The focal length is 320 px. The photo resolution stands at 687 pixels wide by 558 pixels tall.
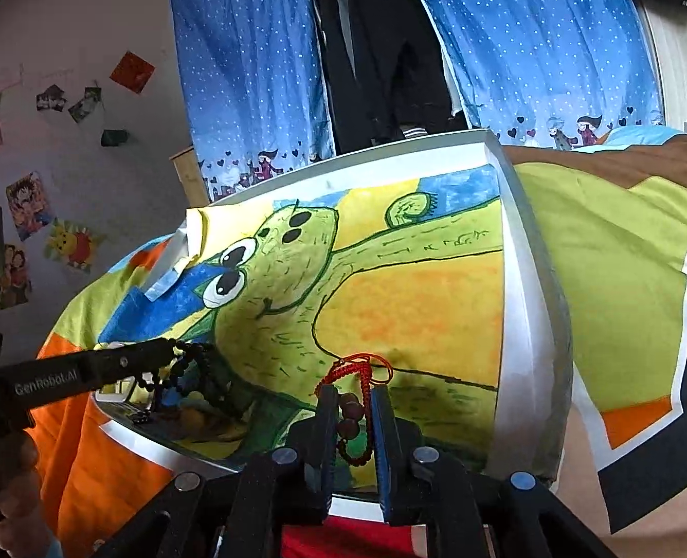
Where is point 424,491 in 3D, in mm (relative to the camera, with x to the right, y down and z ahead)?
(20, 52, 63)

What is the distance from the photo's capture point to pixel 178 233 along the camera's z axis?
0.343 meters

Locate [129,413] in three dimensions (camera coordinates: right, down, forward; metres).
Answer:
(-0.164, 0.096, 0.183)

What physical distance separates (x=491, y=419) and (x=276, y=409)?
115 mm

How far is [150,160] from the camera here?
6.263 ft

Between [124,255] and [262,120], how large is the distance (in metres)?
1.486

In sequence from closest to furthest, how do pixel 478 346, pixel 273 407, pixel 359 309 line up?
1. pixel 478 346
2. pixel 273 407
3. pixel 359 309

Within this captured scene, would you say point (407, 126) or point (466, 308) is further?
point (407, 126)

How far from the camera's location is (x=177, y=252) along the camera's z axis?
34.1 centimetres

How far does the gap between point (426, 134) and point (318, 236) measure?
890 mm

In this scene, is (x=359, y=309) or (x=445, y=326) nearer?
(x=445, y=326)

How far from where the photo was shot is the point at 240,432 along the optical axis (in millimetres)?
162

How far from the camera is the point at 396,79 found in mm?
809

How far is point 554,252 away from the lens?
16.6cm

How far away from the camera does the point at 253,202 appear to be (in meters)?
0.330

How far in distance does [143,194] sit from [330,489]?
2.416 meters

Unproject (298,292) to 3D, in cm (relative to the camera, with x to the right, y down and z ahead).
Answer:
(-3.2, 0.9, 22.6)

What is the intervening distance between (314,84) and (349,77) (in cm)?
10.8

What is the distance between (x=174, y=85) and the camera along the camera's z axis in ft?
6.487

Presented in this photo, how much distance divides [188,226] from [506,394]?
1.177 ft

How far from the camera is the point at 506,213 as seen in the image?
0.186 m

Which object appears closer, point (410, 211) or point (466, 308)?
point (466, 308)

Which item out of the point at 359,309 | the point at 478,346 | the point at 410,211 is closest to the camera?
the point at 478,346
